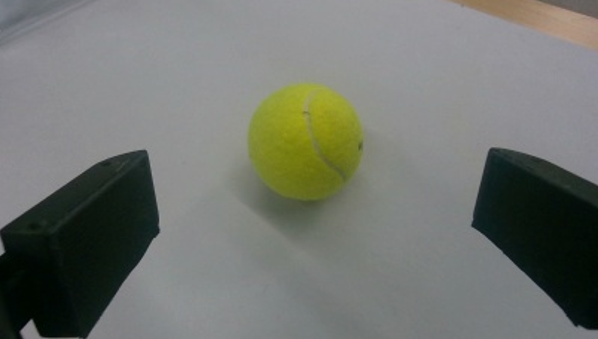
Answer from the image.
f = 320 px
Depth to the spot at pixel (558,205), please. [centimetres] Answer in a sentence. The spot at pixel (558,205) sits about 7cm away.
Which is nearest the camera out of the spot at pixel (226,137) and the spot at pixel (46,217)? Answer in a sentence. It's the spot at pixel (46,217).
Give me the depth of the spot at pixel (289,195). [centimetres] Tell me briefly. 17cm from the camera.
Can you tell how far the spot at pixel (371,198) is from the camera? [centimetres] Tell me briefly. Approximately 20cm.
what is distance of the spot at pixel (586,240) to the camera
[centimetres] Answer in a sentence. The spot at pixel (586,240) sits about 6cm away.
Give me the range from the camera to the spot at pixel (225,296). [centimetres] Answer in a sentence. Its depth is about 17cm.
